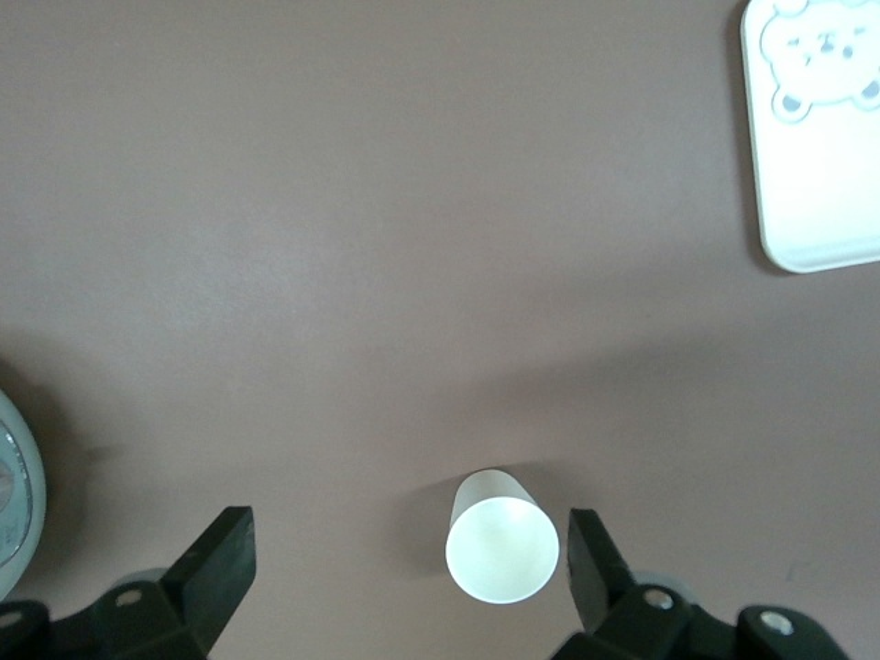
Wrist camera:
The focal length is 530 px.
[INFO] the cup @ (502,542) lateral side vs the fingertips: Right.
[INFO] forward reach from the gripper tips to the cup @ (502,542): 181 mm.
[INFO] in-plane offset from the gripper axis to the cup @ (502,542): Right 48 mm / down 91 mm.
